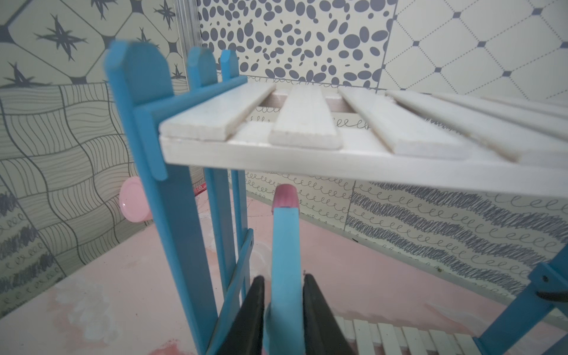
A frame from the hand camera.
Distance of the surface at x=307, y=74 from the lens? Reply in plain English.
Seen from the camera, the surface at x=307, y=74 lies at a depth of 35.4 cm.
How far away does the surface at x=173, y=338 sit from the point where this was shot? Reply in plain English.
Judging by eye, the surface at x=173, y=338 is 24.9 cm from the camera.
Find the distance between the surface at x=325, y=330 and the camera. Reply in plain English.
In this image, the depth of the surface at x=325, y=330 is roughly 6.3 cm.
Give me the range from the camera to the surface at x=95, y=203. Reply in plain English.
The scene depth at the surface at x=95, y=203 is 36.9 cm.
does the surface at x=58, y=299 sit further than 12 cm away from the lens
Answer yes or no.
yes
